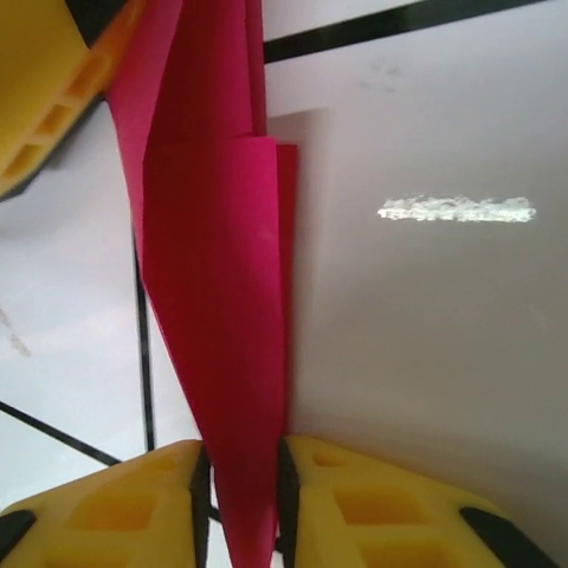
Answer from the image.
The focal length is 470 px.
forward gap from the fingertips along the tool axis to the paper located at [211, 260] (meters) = 0.013
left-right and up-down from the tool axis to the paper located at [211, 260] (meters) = 0.006 to the left; 0.038 up
